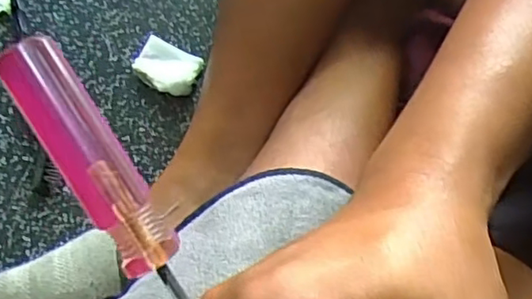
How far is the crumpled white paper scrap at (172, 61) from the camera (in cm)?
52.0
